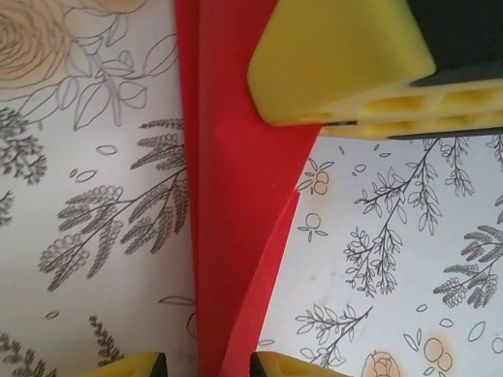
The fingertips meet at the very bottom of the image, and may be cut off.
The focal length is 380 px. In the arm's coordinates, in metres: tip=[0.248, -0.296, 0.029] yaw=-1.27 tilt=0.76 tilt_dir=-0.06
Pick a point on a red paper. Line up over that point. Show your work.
Red paper: at (244, 162)
Where the gripper would land: (200, 365)
Gap right in the image ≈ 0.005 m
Gap up in the image ≈ 0.049 m
Image right, in the arm's axes = (cos(yaw), sin(yaw)) = (cos(-1.27), sin(-1.27)) = (0.296, -0.955)
Image up, in the arm's axes = (-sin(yaw), cos(yaw)) = (0.955, 0.296)
Move = gap right × image right + gap up × image up = 0.005 × (0.296, -0.955) + 0.049 × (0.955, 0.296) = (0.048, 0.010) m
New position = tip + move = (0.248, -0.296) + (0.048, 0.010) = (0.296, -0.286) m
Distance to move = √(0.048² + 0.010²) = 0.049 m
Already lined up (within 0.02 m)? 0.049 ≥ 0.02, so no
